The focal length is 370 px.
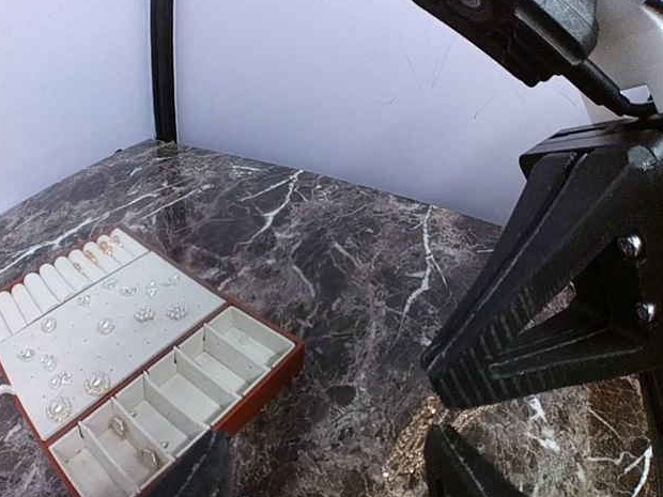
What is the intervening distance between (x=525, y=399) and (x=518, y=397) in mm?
163

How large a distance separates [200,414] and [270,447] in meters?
0.044

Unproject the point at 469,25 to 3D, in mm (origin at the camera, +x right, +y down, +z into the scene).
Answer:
(39, -63, 85)

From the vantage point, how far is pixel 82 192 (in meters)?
0.387

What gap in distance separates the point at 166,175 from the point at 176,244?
167mm

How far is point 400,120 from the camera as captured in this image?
0.472m

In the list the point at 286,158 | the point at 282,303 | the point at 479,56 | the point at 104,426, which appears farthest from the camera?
the point at 286,158

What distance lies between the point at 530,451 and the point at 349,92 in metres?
0.466

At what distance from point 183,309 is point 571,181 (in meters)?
0.217

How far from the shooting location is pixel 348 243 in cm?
34.9

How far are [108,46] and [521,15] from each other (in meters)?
0.601

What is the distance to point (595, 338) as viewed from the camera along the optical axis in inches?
3.45

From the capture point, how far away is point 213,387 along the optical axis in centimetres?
18.7

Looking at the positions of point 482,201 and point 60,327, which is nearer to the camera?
point 60,327

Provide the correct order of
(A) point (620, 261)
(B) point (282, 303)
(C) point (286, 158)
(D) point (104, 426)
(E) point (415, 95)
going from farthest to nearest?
(C) point (286, 158) → (E) point (415, 95) → (B) point (282, 303) → (D) point (104, 426) → (A) point (620, 261)

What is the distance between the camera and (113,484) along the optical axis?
137 mm

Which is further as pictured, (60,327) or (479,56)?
(479,56)

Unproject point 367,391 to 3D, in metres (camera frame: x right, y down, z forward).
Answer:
(0.023, 0.089, 0.215)

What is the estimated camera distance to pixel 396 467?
0.568 ft

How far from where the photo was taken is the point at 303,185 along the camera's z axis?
443mm

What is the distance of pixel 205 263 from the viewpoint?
0.988 ft

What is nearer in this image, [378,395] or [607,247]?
[607,247]

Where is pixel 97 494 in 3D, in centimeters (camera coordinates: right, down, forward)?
(-11.9, 12.6, 13.1)
